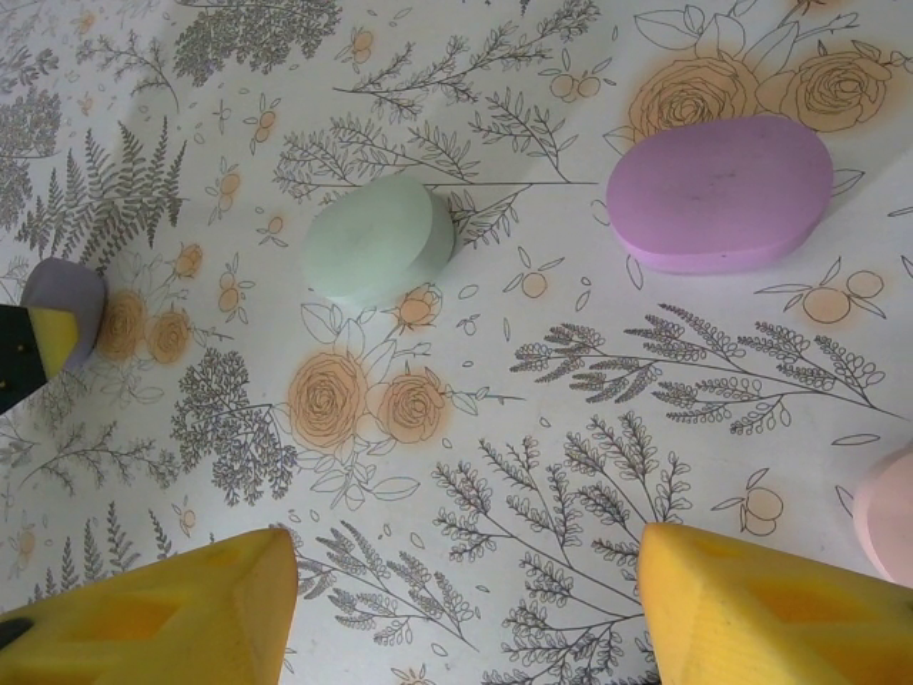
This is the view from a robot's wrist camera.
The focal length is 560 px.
Suppose the pink case at (890, 514) gets bumped leftward in the photo. Does that move it toward the centre?
Answer:
Yes
Is the purple case at (721, 193) neither left of the centre nor in the exact middle of the photo?
Answer:
Yes
